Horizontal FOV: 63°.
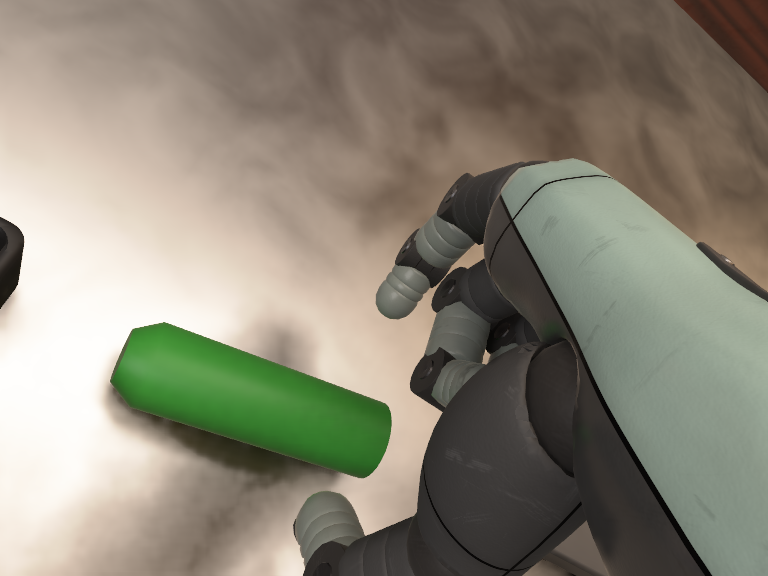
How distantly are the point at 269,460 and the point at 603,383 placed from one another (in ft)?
0.522

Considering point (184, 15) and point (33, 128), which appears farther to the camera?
point (184, 15)

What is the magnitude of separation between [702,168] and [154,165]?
0.386m

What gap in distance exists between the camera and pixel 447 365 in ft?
0.542

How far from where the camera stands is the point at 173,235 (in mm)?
229

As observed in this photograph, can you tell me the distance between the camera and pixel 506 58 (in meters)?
0.373

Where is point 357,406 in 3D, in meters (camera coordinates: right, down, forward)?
(-0.009, 0.041, 0.215)

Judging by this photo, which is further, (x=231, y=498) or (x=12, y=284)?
(x=231, y=498)

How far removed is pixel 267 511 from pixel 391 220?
0.135 metres

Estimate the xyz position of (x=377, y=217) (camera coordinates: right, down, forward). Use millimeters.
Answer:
(-3, -32, 282)

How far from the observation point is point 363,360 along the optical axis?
0.254 m

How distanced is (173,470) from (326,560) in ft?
0.262

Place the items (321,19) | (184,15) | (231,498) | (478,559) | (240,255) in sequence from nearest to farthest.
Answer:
(478,559) → (231,498) → (240,255) → (184,15) → (321,19)

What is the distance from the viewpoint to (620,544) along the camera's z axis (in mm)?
79

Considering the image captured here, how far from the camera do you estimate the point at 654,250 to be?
100 mm

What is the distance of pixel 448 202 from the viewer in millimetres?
185

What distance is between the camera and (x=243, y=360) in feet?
0.659

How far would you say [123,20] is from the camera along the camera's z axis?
248 millimetres

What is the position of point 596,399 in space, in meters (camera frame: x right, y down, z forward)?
(0.029, 0.015, 0.086)

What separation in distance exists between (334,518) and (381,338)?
0.366ft

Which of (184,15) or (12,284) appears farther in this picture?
(184,15)

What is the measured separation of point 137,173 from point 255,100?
0.211 ft

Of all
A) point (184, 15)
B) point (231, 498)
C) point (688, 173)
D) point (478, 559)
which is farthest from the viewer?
point (688, 173)
